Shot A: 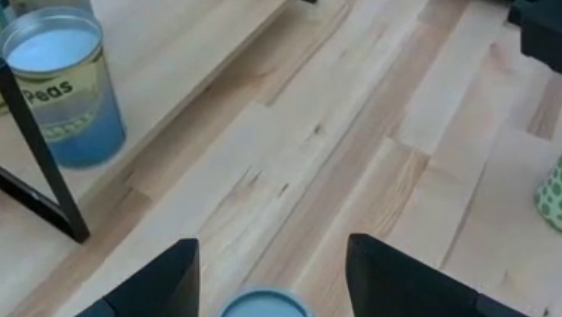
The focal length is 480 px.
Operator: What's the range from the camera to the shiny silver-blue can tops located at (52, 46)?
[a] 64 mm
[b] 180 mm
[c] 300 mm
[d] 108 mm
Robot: c
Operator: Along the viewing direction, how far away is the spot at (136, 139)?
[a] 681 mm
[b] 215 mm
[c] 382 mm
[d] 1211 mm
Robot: c
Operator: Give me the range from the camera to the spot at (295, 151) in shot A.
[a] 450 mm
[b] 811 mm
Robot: a
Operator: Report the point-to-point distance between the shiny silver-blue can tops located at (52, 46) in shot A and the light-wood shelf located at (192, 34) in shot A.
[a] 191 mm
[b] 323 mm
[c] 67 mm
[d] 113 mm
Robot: a
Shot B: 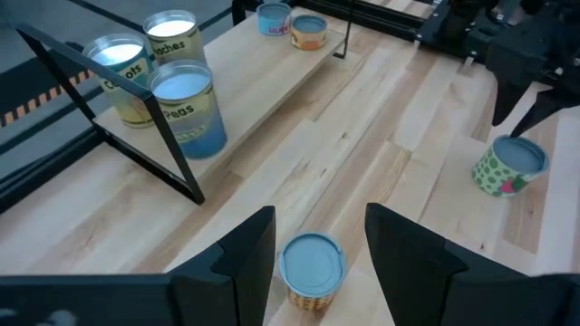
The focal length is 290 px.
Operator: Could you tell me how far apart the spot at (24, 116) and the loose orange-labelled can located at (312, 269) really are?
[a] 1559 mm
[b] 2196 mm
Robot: b
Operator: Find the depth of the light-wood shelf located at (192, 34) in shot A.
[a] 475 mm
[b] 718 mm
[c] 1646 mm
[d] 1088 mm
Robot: a
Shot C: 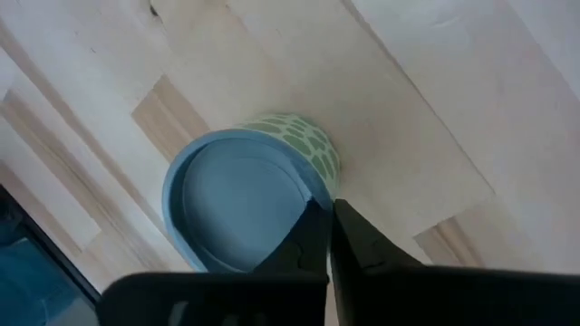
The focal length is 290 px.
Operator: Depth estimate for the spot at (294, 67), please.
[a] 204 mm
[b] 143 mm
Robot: b
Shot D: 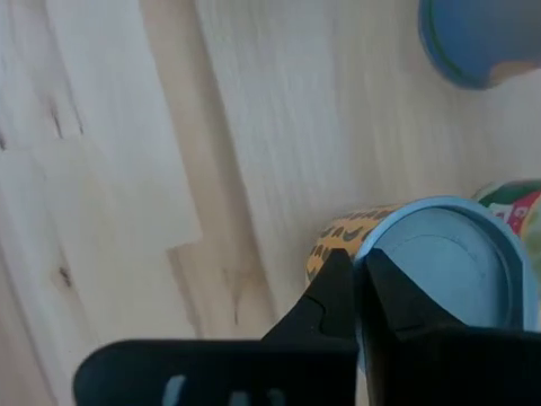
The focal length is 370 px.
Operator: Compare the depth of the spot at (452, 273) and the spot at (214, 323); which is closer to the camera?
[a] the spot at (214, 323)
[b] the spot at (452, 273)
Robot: b
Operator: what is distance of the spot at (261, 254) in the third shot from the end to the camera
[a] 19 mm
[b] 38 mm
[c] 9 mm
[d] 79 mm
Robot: d
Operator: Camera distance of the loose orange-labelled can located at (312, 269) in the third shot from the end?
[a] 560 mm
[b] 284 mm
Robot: b
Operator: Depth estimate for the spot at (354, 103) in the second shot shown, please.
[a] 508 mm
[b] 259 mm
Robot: a
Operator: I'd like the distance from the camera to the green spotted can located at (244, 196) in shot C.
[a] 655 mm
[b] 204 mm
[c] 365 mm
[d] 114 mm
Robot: d
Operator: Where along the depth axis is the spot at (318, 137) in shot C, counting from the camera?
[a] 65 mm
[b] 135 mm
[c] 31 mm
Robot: b
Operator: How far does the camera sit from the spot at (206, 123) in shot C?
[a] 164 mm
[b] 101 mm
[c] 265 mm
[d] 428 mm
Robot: a
